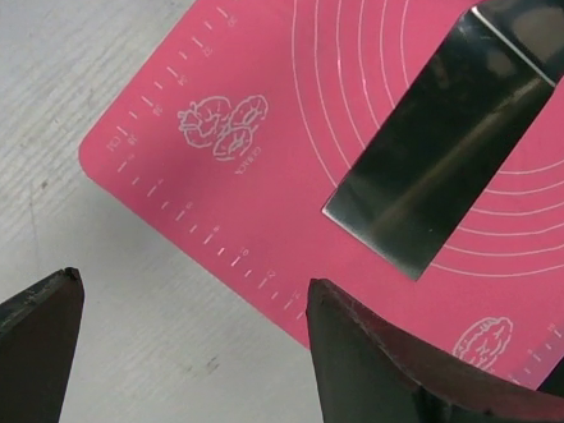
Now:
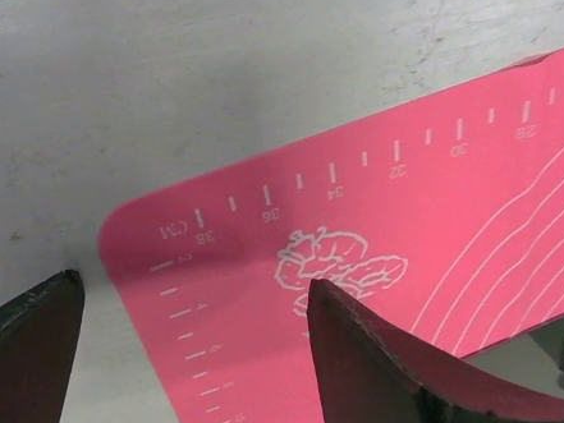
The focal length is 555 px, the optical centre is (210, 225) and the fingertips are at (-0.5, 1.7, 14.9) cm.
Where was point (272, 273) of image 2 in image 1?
[185, 142]
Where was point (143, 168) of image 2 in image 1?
[78, 119]
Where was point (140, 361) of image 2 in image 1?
[150, 232]
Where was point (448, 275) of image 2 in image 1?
[299, 91]
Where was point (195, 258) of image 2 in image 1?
[136, 154]
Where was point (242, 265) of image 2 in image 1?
[164, 145]
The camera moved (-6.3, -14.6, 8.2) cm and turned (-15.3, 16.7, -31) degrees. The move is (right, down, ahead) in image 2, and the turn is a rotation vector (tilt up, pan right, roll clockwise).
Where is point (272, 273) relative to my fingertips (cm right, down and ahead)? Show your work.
In image 1: (185, 142)
Lens distortion: small
Without the rotation = (185, 142) rotated by (15.3, -16.7, 31) degrees = (112, -69)
Parallax in y = -69 − 273 = -342 px
Pixels from centre = -69 − 225 = -294 px
Depth = (focal length × move down − pixels from centre × move ahead) / parallax = (555 × (-14.6) − (-294) × 8.2) / (-342) = (-8103 − (-2410.8)) / (-342) = -5692.2 / (-342) = 16.6 cm
Right of the camera = (x − centre x) × depth / focal length = (272 − 210) × 16.6 / 555 = 1.9 cm
Down from the camera = (y − centre y) × depth / focal length = (273 − 225) × 16.6 / 555 = 1.4 cm
From the fingertips = (right, down, depth) − fingertips = (1.9, 1.4, 16.6) − (-0.5, 1.7, 14.9) = (2.4, -0.3, 1.7) cm
Would closing now pinch that exact spot? maybe
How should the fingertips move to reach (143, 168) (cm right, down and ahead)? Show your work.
In image 1: (78, 119)
Lens distortion: small
Without the rotation = (78, 119) rotated by (15.3, -16.7, 31) degrees = (10, -180)
Parallax in y = -180 − 168 = -348 px
Pixels from centre = -180 − 225 = -405 px
Depth = (focal length × move down − pixels from centre × move ahead) / parallax = (555 × (-14.6) − (-405) × 8.2) / (-348) = (-8103 − (-3321)) / (-348) = -4782 / (-348) = 13.7 cm
Right of the camera = (x − centre x) × depth / focal length = (143 − 210) × 13.7 / 555 = -1.7 cm
Down from the camera = (y − centre y) × depth / focal length = (168 − 225) × 13.7 / 555 = -1.4 cm
From the fingertips = (right, down, depth) − fingertips = (-1.7, -1.4, 13.7) − (-0.5, 1.7, 14.9) = (-1.2, -3.1, -1.2) cm
Would closing now pinch that exact spot? no
